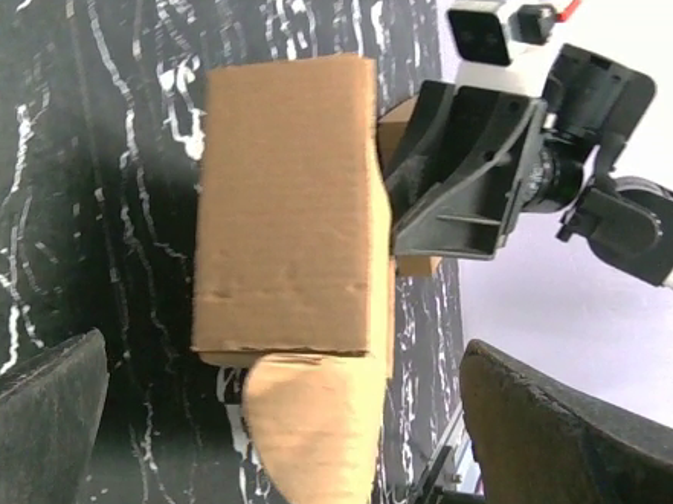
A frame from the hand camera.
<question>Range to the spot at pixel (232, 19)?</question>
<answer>29.8 cm.</answer>
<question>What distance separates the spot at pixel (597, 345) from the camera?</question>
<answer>77.7 cm.</answer>
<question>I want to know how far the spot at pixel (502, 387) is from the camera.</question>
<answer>12.1 cm.</answer>
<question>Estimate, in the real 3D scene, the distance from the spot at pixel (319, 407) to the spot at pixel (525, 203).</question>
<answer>32.4 cm.</answer>
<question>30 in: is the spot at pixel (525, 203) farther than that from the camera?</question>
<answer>No.</answer>
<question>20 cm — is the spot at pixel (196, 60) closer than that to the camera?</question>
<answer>No.</answer>
